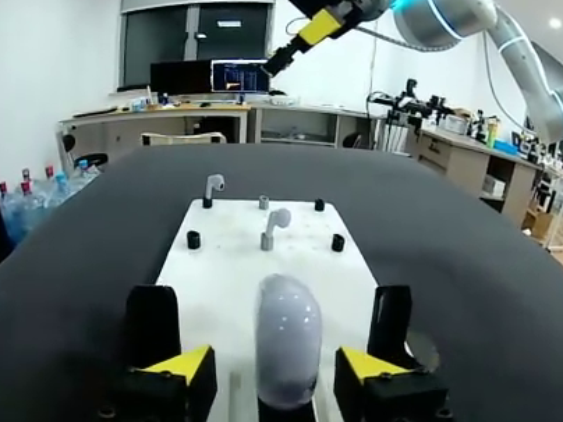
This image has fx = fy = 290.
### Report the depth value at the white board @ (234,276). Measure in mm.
About 207 mm.

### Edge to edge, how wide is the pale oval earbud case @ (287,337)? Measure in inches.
0.9 in or so.

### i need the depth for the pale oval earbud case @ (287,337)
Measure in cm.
It's roughly 9.1 cm from the lens.

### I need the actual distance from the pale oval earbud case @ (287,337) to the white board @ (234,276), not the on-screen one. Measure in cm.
It comes to 12.0 cm.

